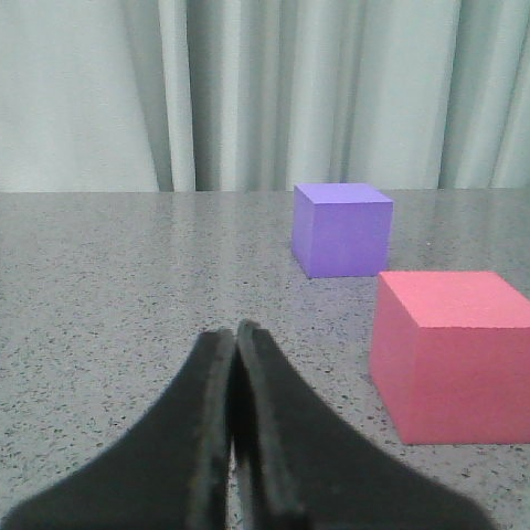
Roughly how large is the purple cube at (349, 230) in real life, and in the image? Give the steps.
Physical size ≈ 7.9 cm
Opposite edges: (293, 230), (389, 230)
Apparent size = 389 - 293 = 96 px
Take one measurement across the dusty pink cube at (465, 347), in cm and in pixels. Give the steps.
Physical size ≈ 8.1 cm
Opposite edges: (465, 272), (465, 442)
Apparent size = 442 - 272 = 170 px
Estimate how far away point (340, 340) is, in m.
0.326
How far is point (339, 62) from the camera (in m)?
0.645
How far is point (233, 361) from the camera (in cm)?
10.7
